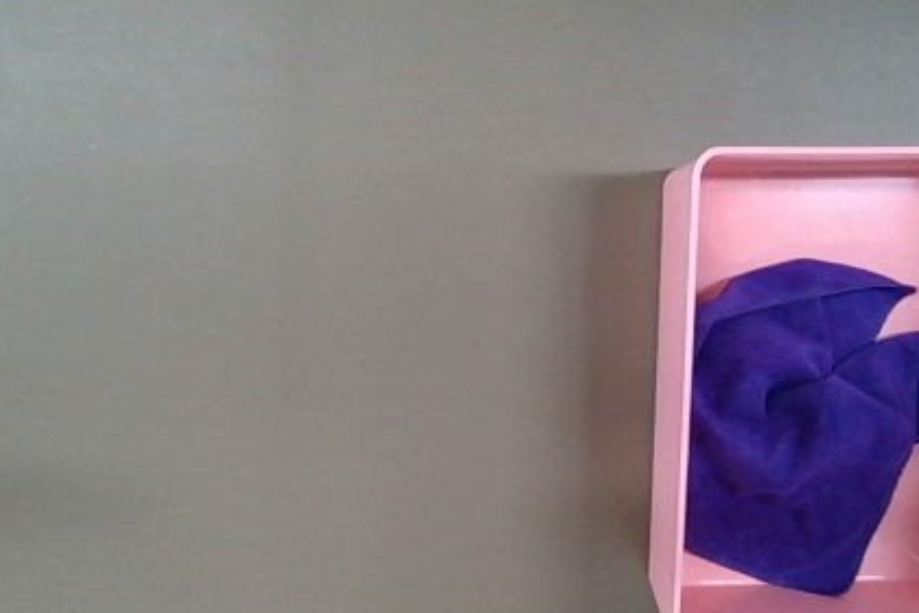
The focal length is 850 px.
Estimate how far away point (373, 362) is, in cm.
58.6
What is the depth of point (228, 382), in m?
0.588
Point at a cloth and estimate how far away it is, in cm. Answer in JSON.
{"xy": [810, 408], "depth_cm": 56.9}
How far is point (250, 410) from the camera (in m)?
0.592
